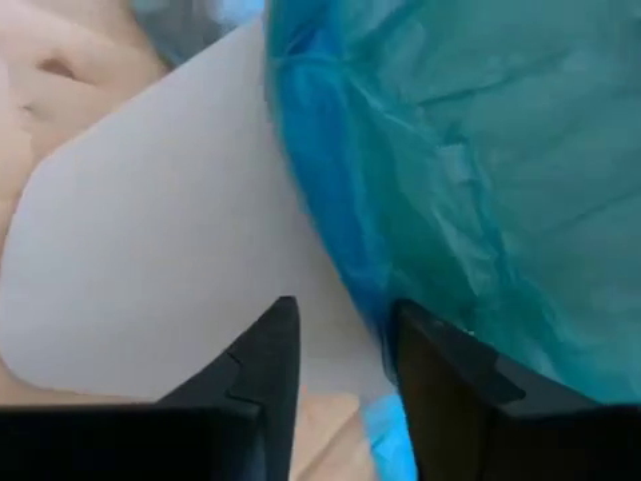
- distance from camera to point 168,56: 37 cm
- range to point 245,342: 8 cm
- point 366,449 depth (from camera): 57 cm
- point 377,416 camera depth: 59 cm
